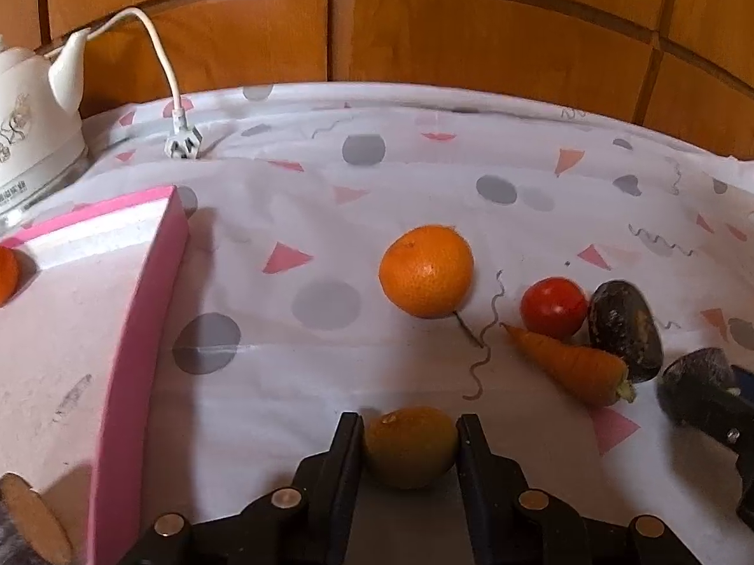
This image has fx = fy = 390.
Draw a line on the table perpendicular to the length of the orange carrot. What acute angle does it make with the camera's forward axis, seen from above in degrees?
54°
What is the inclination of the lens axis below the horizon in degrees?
41°
